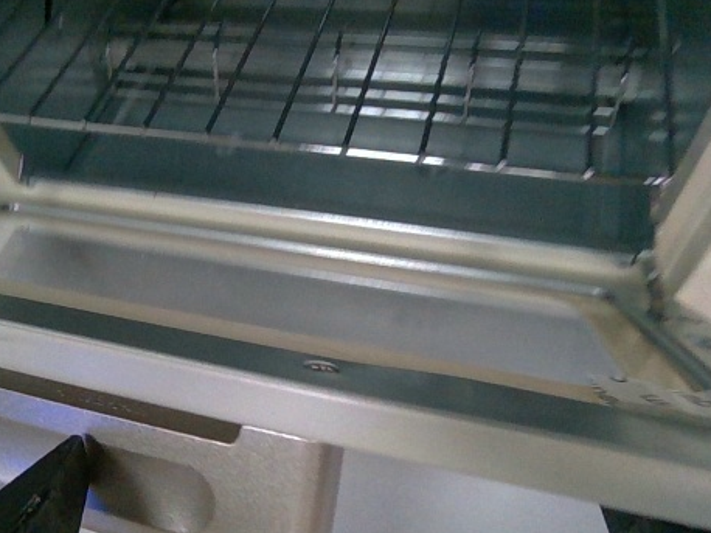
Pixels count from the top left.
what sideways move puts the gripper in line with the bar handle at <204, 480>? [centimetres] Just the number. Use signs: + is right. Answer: -2.0
